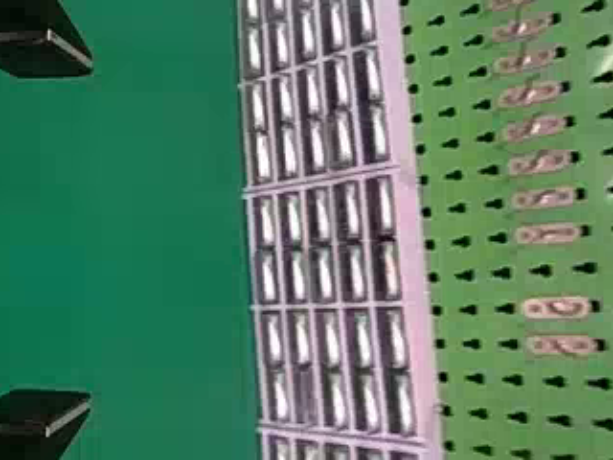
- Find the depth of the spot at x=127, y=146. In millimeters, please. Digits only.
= 422
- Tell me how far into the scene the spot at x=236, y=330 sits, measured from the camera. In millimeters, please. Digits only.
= 553
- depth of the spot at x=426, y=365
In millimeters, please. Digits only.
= 565
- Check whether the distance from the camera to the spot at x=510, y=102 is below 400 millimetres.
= No
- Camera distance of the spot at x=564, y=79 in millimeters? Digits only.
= 576
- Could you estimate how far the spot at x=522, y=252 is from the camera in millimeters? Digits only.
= 583
